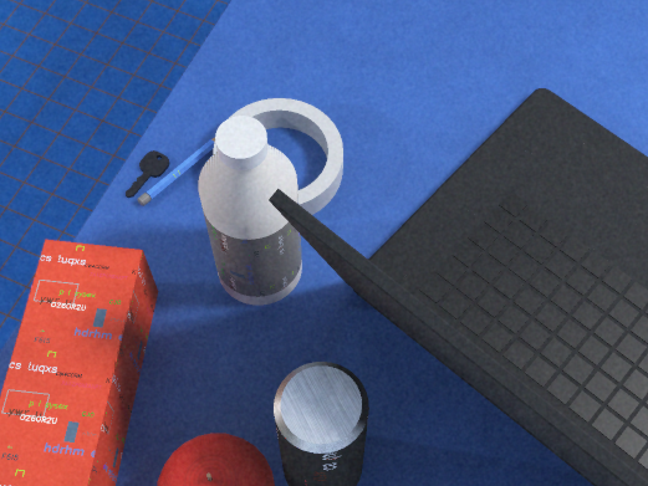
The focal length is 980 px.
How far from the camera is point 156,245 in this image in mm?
735

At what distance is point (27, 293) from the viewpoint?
67.17 inches

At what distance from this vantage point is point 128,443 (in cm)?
66.6

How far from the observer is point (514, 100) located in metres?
0.795

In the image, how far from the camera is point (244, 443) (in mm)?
613

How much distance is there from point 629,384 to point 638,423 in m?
0.028

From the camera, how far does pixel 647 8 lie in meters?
0.840

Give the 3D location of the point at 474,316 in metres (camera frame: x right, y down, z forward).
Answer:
(0.108, 0.052, 0.693)

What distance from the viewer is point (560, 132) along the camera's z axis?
766 mm

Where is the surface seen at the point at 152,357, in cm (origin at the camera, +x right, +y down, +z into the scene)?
(-12.1, 8.1, 69.4)

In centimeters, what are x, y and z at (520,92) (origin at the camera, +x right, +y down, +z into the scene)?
(16.2, -12.4, 79.9)

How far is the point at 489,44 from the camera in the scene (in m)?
0.822

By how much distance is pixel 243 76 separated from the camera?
80.7 cm
